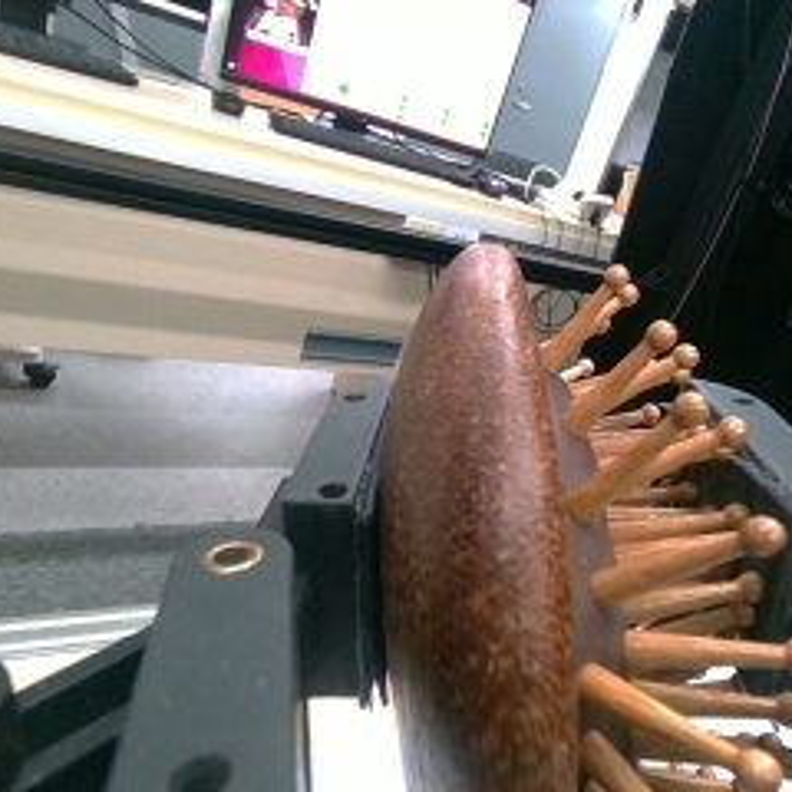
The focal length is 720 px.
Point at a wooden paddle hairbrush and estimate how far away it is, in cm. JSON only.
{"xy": [529, 503], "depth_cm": 7.0}
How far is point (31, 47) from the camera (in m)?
1.203
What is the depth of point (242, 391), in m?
1.939
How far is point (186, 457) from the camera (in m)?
1.589
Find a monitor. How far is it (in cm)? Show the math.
Position in the image: (397, 64)
Opposite edges: (222, 77), (506, 77)
Apparent size = 506 - 222 = 284 px
Physical size: about 61.9 cm
Depth = focal length * physical size / apparent size = 720 * 61.9 / 284 = 156.9 cm
